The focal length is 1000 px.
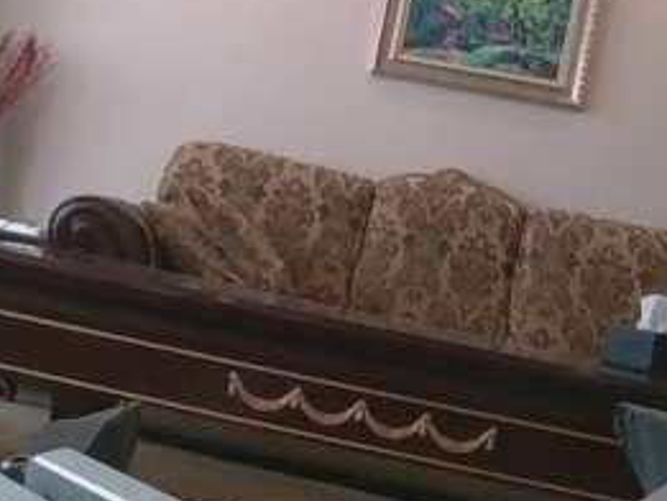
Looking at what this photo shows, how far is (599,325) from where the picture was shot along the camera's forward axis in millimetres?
3151

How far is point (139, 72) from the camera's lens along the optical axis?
3.800 meters

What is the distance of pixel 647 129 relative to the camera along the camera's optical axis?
3605 mm

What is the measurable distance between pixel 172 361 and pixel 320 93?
2.217 m

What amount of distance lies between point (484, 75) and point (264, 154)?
0.876 metres

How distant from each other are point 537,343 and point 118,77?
1872 mm

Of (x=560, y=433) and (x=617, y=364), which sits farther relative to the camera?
(x=617, y=364)

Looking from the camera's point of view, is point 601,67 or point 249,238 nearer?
point 249,238

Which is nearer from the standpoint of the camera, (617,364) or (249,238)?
(617,364)

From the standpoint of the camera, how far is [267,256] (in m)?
2.994

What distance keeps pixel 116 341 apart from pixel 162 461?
0.607 metres

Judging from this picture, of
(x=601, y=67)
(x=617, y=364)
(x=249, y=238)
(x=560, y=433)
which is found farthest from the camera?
(x=601, y=67)

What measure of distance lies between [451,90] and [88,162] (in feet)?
4.589

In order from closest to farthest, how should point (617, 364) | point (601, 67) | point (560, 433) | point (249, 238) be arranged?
point (560, 433) → point (617, 364) → point (249, 238) → point (601, 67)

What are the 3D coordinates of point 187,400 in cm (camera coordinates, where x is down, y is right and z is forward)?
(24.4, -23.9, 166.0)

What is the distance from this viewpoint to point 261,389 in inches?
64.97

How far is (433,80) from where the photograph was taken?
3688 mm

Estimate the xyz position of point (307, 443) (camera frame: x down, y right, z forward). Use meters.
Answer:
(0.309, -0.041, 1.630)

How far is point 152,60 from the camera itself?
12.461ft

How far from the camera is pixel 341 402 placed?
5.369ft

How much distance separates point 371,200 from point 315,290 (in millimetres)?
396

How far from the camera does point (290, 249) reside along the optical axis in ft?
11.062

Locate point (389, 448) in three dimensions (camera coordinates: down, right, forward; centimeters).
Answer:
(31.7, 9.1, 162.9)
